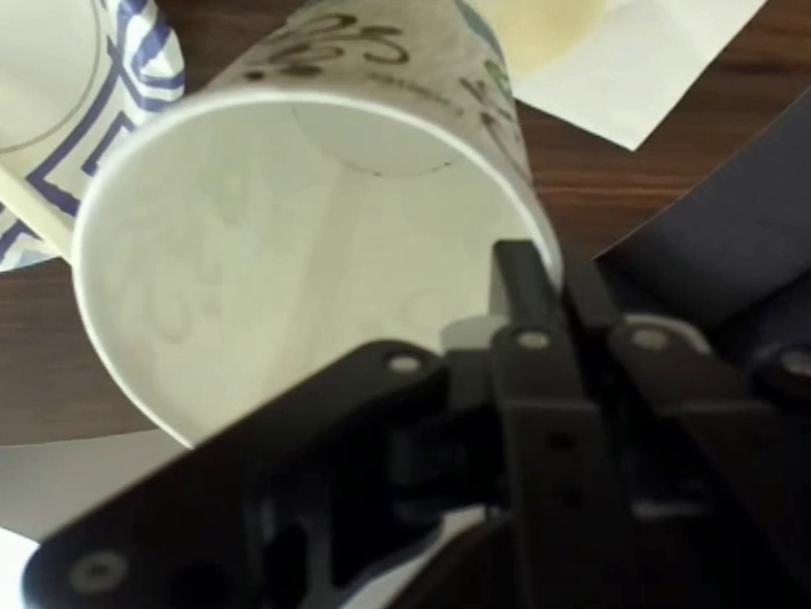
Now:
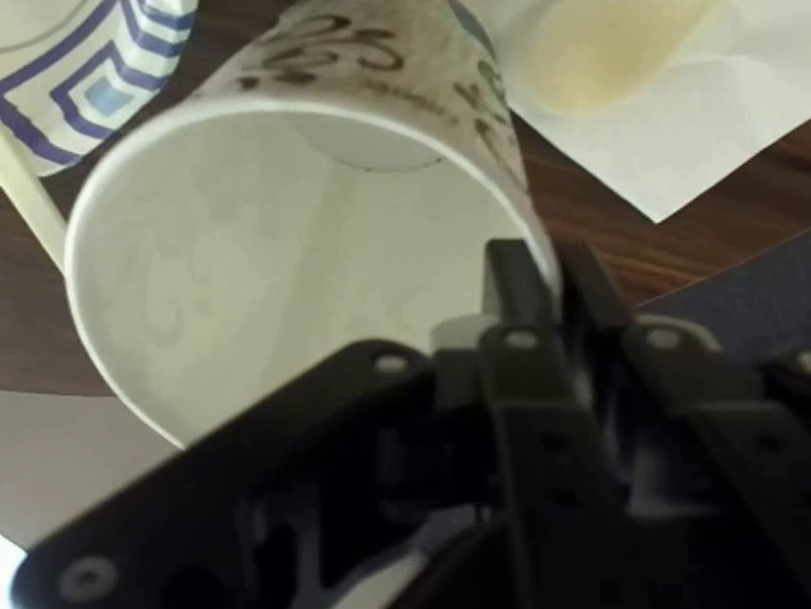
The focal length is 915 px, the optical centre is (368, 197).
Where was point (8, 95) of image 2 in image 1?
[47, 178]
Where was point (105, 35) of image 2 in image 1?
[115, 108]
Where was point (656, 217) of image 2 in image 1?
[632, 146]
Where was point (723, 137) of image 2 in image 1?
[669, 62]
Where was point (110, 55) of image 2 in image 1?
[123, 123]
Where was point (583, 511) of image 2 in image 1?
on the gripper
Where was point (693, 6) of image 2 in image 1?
out of view
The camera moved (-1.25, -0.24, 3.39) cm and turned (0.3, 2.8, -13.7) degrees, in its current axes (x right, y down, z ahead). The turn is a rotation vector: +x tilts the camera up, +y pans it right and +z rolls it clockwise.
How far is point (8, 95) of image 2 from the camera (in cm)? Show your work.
Same point in image 1: (47, 178)
Lens distortion: small
With the camera's turn undone = (47, 178) rotated by (-0.3, -2.8, 13.7) degrees = (10, 100)
Parallax in y = 100 − 95 = 5 px, too small to triangulate
Depth by eye ≈ 25.5 cm
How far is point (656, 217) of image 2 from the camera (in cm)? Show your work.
Same point in image 1: (632, 146)
Lens distortion: small
With the camera's turn undone = (632, 146) rotated by (-0.3, -2.8, 13.7) degrees = (588, 209)
Parallax in x = 588 − 656 = -68 px
Pixels from centre = 588 − 368 = 220 px
Depth = (focal length × move right − pixels from centre × move ahead) ÷ parallax = (915 × (-1.25) − 220 × 3.39) ÷ (-68) = (-1143.75 − 745.8) ÷ (-68) = -1889.55 ÷ (-68) = 27.8 cm
